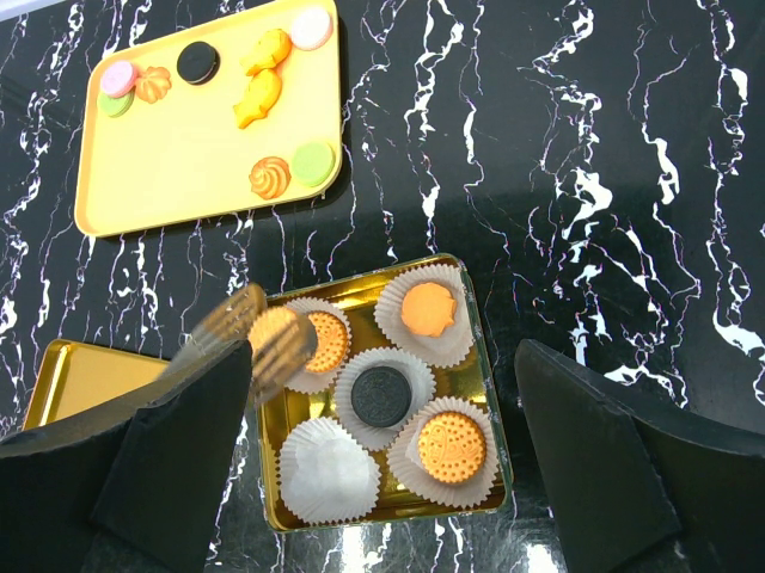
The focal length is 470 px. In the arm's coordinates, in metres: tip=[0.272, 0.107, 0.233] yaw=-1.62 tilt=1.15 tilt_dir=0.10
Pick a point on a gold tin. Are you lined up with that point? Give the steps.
Gold tin: at (466, 381)
Spot straight below the gripper: (475, 386)
Gap right in the image ≈ -0.006 m
Gap up in the image ≈ 0.004 m
Image right, in the arm's axes = (cos(yaw), sin(yaw)) = (cos(-1.62), sin(-1.62)) = (-0.049, -0.999)
Image up, in the arm's axes = (-sin(yaw), cos(yaw)) = (0.999, -0.049)
Move = gap right × image right + gap up × image up = -0.006 × (-0.049, -0.999) + 0.004 × (0.999, -0.049) = (0.004, 0.006) m
New position = tip + move = (0.272, 0.107) + (0.004, 0.006) = (0.276, 0.113) m
Distance to move = √(0.004² + 0.006²) = 0.007 m
Lined up (within 0.02 m)? 0.007 < 0.02, so yes
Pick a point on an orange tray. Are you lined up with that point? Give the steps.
Orange tray: at (169, 161)
Spot straight below the gripper: (475, 386)
Gap right in the image ≈ -0.303 m
Gap up in the image ≈ 0.235 m
Image right, in the arm's axes = (cos(yaw), sin(yaw)) = (cos(-1.62), sin(-1.62)) = (-0.049, -0.999)
Image up, in the arm's axes = (-sin(yaw), cos(yaw)) = (0.999, -0.049)
Move = gap right × image right + gap up × image up = -0.303 × (-0.049, -0.999) + 0.235 × (0.999, -0.049) = (0.250, 0.291) m
New position = tip + move = (0.272, 0.107) + (0.250, 0.291) = (0.522, 0.398) m
Distance to move = √(0.250² + 0.291²) = 0.384 m
Lined up (within 0.02 m)? 0.384 ≥ 0.02, so no
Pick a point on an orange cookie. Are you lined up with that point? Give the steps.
Orange cookie: at (452, 442)
Spot straight below the gripper: (475, 386)
Gap right in the image ≈ -0.017 m
Gap up in the image ≈ -0.039 m
Image right, in the arm's axes = (cos(yaw), sin(yaw)) = (cos(-1.62), sin(-1.62)) = (-0.049, -0.999)
Image up, in the arm's axes = (-sin(yaw), cos(yaw)) = (0.999, -0.049)
Move = gap right × image right + gap up × image up = -0.017 × (-0.049, -0.999) + (-0.039) × (0.999, -0.049) = (-0.038, 0.019) m
New position = tip + move = (0.272, 0.107) + (-0.038, 0.019) = (0.234, 0.126) m
Distance to move = √((-0.038)² + 0.019²) = 0.042 m
Lined up (within 0.02 m)? 0.042 ≥ 0.02, so no
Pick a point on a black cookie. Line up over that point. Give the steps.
Black cookie: at (380, 393)
Spot straight below the gripper: (475, 386)
Gap right in the image ≈ -0.070 m
Gap up in the image ≈ -0.004 m
Image right, in the arm's axes = (cos(yaw), sin(yaw)) = (cos(-1.62), sin(-1.62)) = (-0.049, -0.999)
Image up, in the arm's axes = (-sin(yaw), cos(yaw)) = (0.999, -0.049)
Move = gap right × image right + gap up × image up = -0.070 × (-0.049, -0.999) + (-0.004) × (0.999, -0.049) = (-0.001, 0.070) m
New position = tip + move = (0.272, 0.107) + (-0.001, 0.070) = (0.271, 0.177) m
Distance to move = √((-0.001)² + 0.070²) = 0.070 m
Lined up already (within 0.02 m)? 0.070 ≥ 0.02, so no
